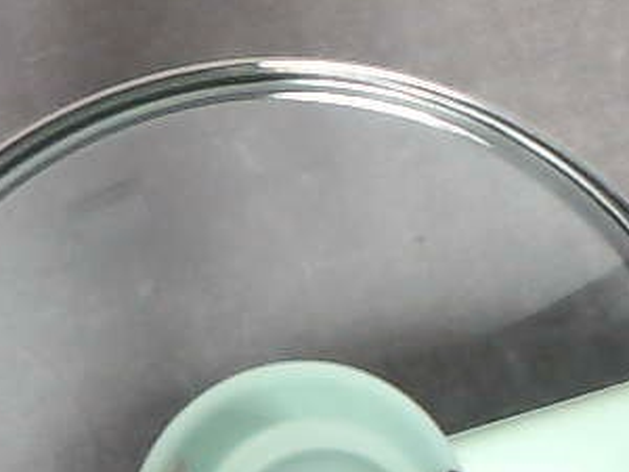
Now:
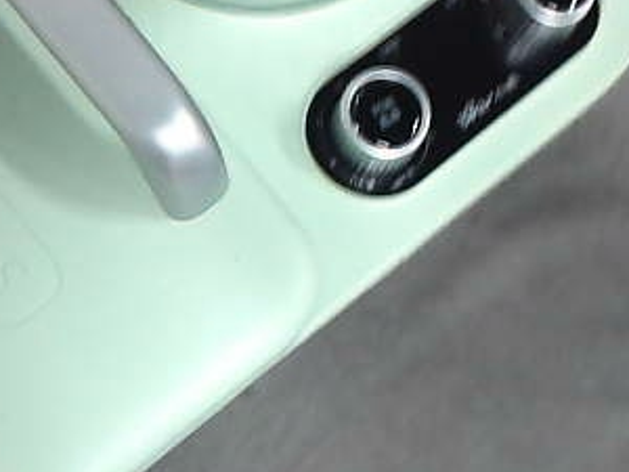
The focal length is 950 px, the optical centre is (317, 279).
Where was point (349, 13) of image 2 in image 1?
out of view
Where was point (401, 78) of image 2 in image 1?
out of view
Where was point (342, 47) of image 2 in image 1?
out of view
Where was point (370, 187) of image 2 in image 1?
out of view
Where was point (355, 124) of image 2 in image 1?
out of view
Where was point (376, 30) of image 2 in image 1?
out of view
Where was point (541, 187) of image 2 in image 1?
out of view
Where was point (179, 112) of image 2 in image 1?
out of view
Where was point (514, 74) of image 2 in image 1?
out of view
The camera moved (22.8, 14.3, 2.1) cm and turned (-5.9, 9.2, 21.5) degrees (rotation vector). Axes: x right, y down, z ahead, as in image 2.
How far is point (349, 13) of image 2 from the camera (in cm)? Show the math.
Same point in image 1: out of view, so can't triangulate
Depth ≈ 35.7 cm
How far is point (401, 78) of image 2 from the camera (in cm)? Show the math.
Same point in image 1: out of view, so can't triangulate
Depth ≈ 33.5 cm
